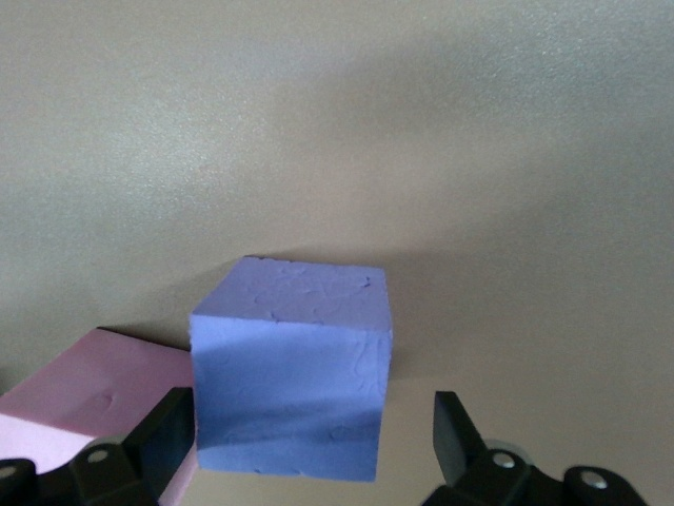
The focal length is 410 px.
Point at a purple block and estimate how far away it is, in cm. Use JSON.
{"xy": [291, 336], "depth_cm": 12.3}
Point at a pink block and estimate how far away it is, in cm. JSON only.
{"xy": [95, 392], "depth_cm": 15.3}
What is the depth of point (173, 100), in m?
0.160
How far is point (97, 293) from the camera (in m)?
0.187
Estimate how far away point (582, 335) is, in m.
0.186
